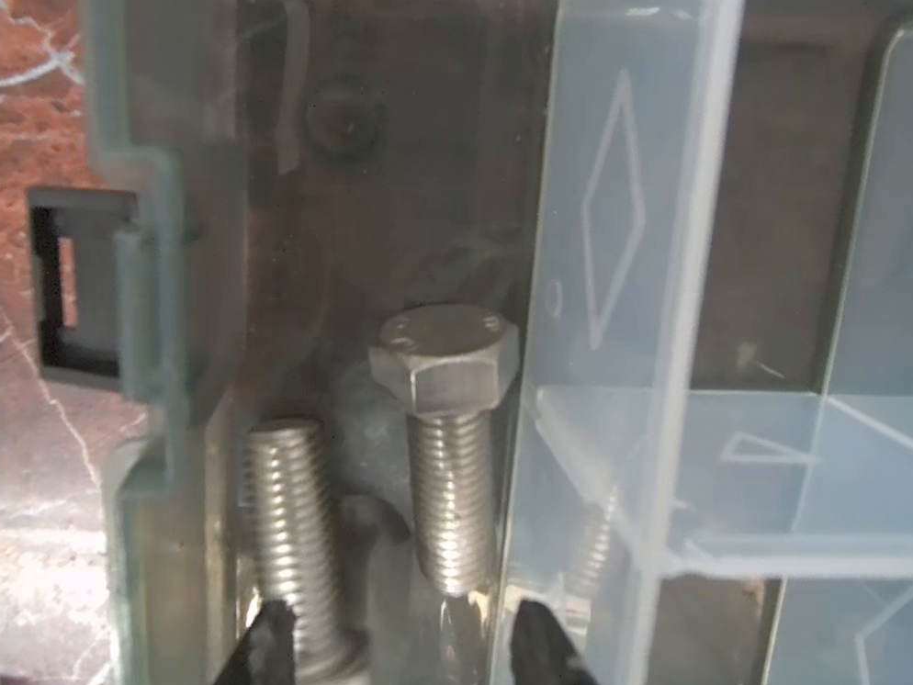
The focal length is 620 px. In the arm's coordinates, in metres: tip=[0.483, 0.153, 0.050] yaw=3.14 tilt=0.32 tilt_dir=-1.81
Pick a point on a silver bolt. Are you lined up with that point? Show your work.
Silver bolt: pixel (446, 353)
Going straight down, the gripper lands at: (393, 503)
Gap right in the image ≈ 0.008 m
Gap up in the image ≈ 0.037 m
Image right, in the arm's axes = (cos(yaw), sin(yaw)) = (cos(3.14), sin(3.14)) = (-1.000, 0.002)
Image up, in the arm's axes = (-sin(yaw), cos(yaw)) = (-0.002, -1.000)
Move = gap right × image right + gap up × image up = 0.008 × (-1.000, 0.002) + 0.037 × (-0.002, -1.000) = (-0.008, -0.037) m
New position = tip + move = (0.483, 0.153) + (-0.008, -0.037) = (0.475, 0.116) m
Length of the move = √((-0.008)² + (-0.037)²) = 0.038 m
Lined up (within 0.02 m)? 0.038 ≥ 0.02, so no
